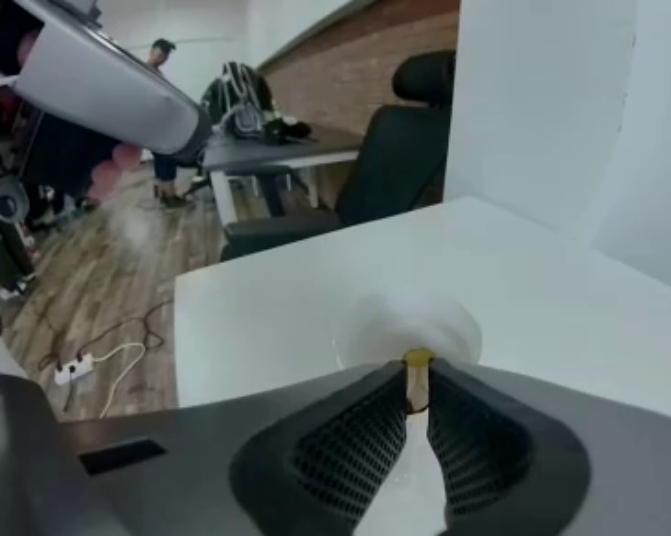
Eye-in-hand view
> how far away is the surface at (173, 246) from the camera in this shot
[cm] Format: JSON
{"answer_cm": 213.7}
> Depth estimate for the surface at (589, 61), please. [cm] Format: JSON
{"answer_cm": 22.7}
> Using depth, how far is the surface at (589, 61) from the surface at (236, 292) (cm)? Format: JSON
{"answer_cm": 60.6}
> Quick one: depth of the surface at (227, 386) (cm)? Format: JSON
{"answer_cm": 25.3}
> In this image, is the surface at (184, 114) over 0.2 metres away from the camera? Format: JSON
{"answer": false}
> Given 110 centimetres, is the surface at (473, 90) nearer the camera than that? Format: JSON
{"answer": true}
